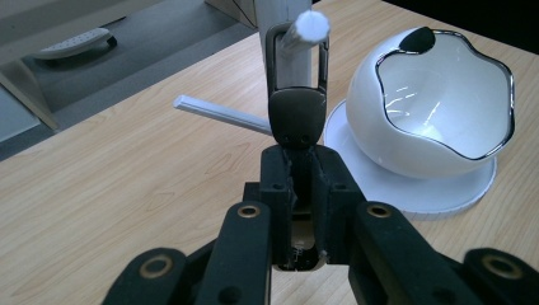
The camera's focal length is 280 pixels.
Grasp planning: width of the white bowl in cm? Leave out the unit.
13.4
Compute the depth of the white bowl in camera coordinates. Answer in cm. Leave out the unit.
28.0
